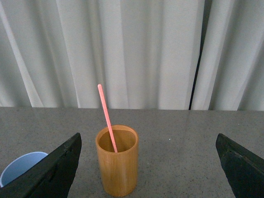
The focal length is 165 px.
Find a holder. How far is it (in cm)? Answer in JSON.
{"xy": [118, 163], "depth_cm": 28.7}
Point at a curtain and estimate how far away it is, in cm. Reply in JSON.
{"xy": [199, 62], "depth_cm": 55.8}
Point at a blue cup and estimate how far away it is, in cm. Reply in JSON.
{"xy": [18, 167], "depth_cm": 29.7}
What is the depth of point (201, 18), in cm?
47.0
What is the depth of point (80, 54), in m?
0.531
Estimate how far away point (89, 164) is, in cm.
41.4
